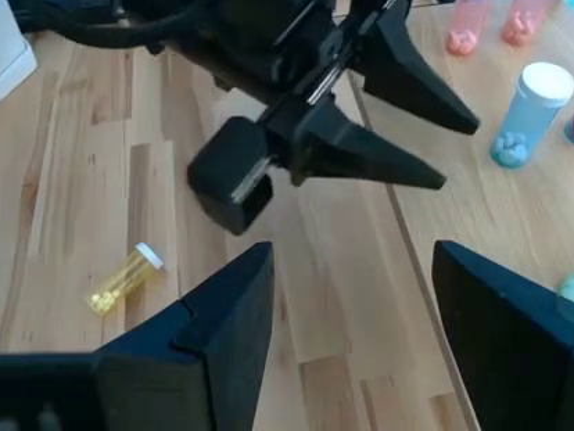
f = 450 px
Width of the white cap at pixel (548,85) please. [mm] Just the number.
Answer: 26
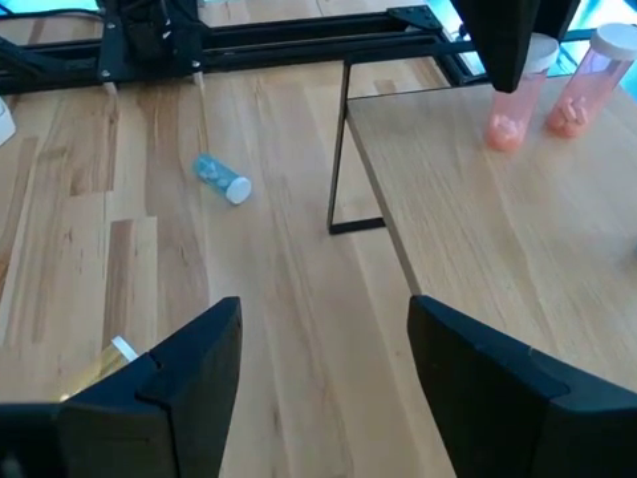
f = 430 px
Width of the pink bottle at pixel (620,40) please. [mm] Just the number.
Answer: 22
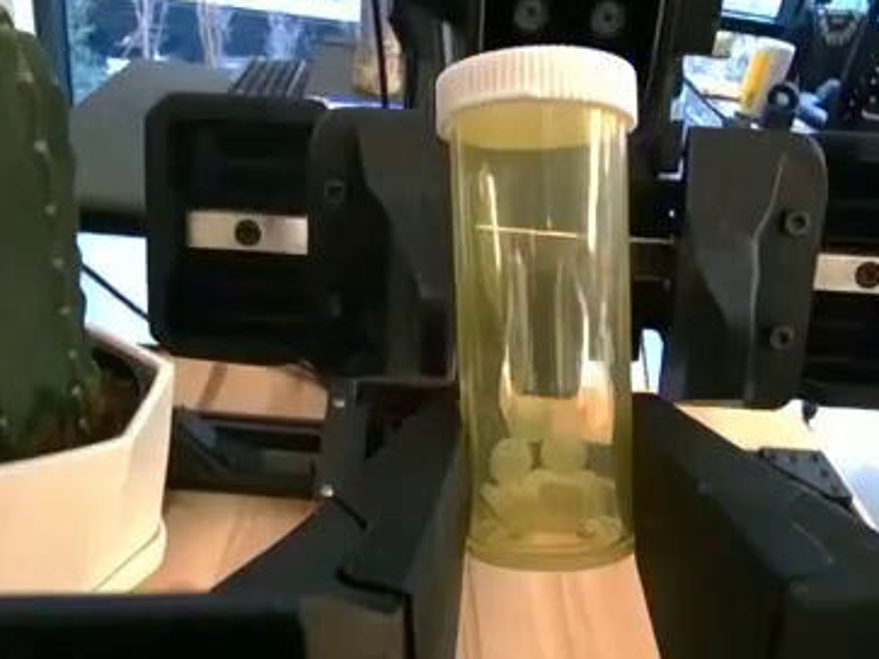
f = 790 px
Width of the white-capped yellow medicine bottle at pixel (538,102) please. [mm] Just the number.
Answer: 22
